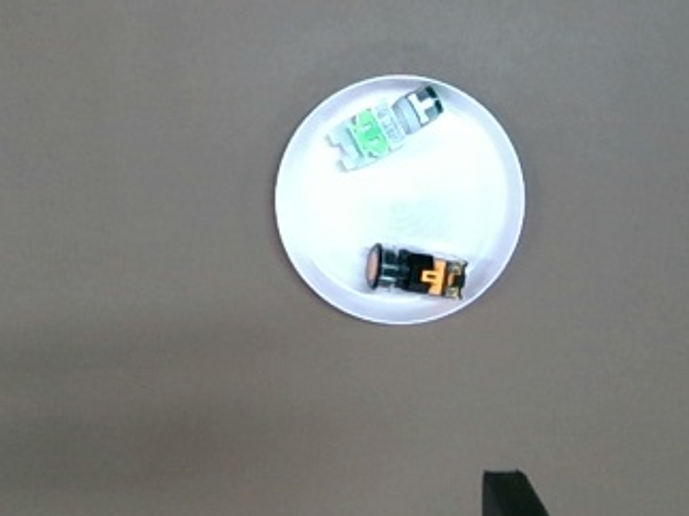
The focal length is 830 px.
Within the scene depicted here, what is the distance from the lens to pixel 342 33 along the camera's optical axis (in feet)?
2.016

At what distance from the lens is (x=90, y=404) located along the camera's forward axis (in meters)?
0.636

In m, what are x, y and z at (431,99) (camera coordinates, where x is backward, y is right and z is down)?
(-0.607, 0.064, -0.118)

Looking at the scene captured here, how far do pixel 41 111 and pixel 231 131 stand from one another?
14.6cm

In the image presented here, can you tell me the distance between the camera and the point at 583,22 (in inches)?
24.58

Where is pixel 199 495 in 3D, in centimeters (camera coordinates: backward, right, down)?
(-64.9, -11.3, 18.3)

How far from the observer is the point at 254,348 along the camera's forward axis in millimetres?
639

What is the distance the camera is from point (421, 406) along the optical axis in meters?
0.651

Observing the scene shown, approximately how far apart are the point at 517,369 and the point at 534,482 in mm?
90

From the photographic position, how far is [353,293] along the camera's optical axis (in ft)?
2.069

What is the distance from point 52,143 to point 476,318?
35.1 centimetres

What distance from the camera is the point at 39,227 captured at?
0.618 meters

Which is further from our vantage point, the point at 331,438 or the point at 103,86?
the point at 331,438

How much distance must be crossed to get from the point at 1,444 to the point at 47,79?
28.4 cm

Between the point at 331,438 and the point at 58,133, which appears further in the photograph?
the point at 331,438

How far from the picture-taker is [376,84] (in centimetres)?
60.9

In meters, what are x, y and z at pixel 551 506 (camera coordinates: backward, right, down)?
(-0.666, 0.159, 0.191)

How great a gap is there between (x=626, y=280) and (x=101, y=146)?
1.359 feet

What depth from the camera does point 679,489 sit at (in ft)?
2.199

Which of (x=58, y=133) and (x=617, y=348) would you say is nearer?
(x=58, y=133)

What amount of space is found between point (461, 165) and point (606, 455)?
25.1 centimetres
